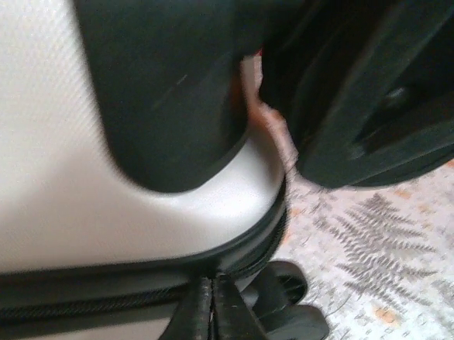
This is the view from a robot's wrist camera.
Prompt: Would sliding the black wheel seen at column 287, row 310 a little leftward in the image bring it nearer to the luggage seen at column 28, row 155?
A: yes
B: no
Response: A: yes

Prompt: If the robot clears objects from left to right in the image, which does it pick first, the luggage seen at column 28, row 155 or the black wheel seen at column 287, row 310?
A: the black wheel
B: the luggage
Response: B: the luggage

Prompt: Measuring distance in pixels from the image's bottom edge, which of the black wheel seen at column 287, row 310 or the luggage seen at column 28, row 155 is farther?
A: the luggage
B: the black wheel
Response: A: the luggage

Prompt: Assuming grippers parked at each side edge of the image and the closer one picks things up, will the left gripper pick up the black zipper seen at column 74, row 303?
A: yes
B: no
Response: A: yes

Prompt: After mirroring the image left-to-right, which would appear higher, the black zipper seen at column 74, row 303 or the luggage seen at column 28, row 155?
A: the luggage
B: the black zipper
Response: A: the luggage

